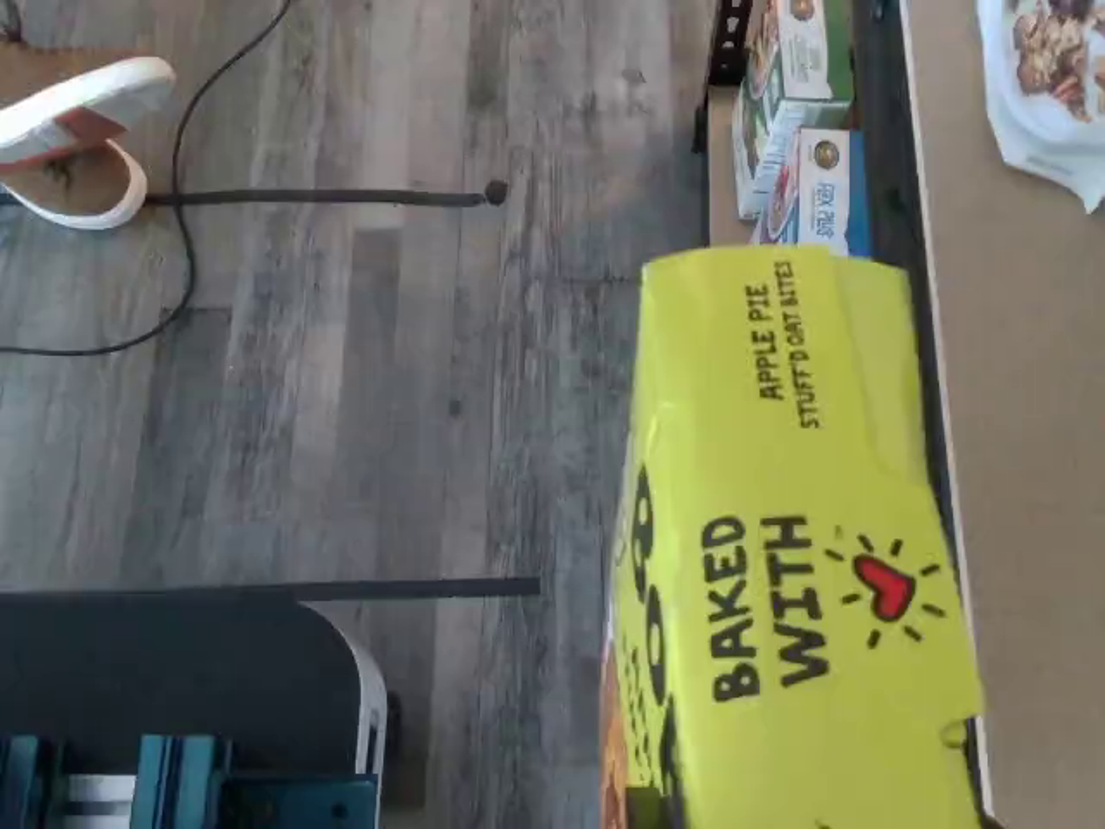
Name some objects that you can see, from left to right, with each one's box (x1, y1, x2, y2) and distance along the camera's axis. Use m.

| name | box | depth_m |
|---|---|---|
| green and white box | [732, 0, 853, 219] | 0.916 |
| blue cereal box | [753, 128, 872, 257] | 0.885 |
| white granola bag | [977, 0, 1105, 212] | 0.340 |

